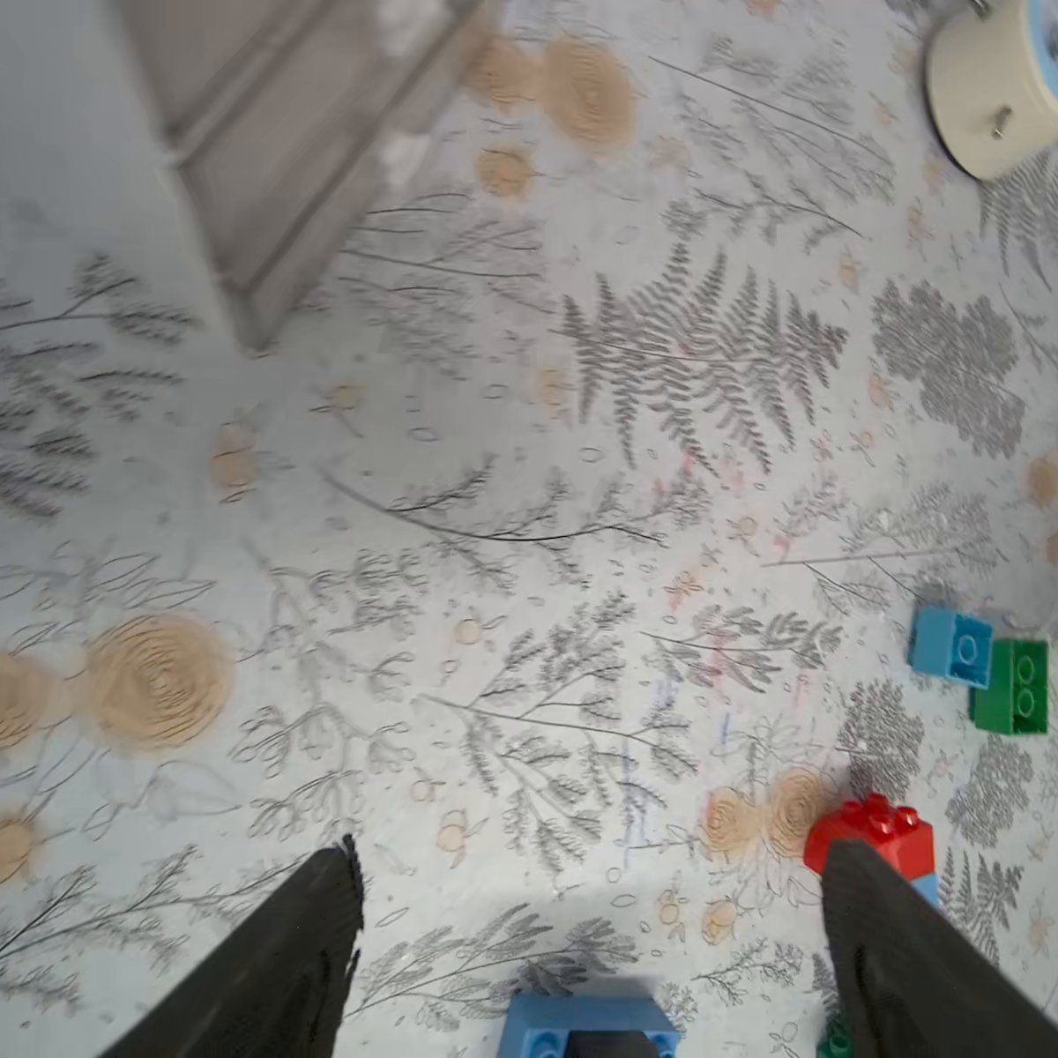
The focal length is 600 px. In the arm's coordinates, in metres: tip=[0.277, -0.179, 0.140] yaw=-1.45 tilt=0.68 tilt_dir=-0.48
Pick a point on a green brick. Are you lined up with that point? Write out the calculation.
Green brick: at (1009, 711)
Going straight down, the gripper lands at: (430, 710)
Error right in the picture ≈ 0.292 m
Error up in the picture ≈ -0.021 m
Picture right, in the arm's axes = (cos(yaw), sin(yaw)) = (cos(-1.45), sin(-1.45)) = (0.121, -0.993)
Picture up, in the arm's axes = (-sin(yaw), cos(yaw)) = (0.993, 0.121)
Move = error right × picture right + error up × picture up = 0.292 × (0.121, -0.993) + (-0.021) × (0.993, 0.121) = (0.014, -0.292) m
Goal = tip + move = (0.277, -0.179) + (0.014, -0.292) = (0.291, -0.471) m
Distance to move = √(0.014² + (-0.292)²) = 0.292 m
Lined up (within 0.02 m)? 0.292 ≥ 0.02, so no
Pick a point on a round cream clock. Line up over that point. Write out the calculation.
Round cream clock: at (1015, 63)
Going straight down, the gripper lands at: (430, 710)
Error right in the picture ≈ 0.274 m
Error up in the picture ≈ 0.284 m
Picture right, in the arm's axes = (cos(yaw), sin(yaw)) = (cos(-1.45), sin(-1.45)) = (0.121, -0.993)
Picture up, in the arm's axes = (-sin(yaw), cos(yaw)) = (0.993, 0.121)
Move = error right × picture right + error up × picture up = 0.274 × (0.121, -0.993) + 0.284 × (0.993, 0.121) = (0.315, -0.238) m
Goal = tip + move = (0.277, -0.179) + (0.315, -0.238) = (0.592, -0.417) m
Distance to move = √(0.315² + (-0.238)²) = 0.395 m
Lined up before moving (within 0.02 m)? 0.395 ≥ 0.02, so no
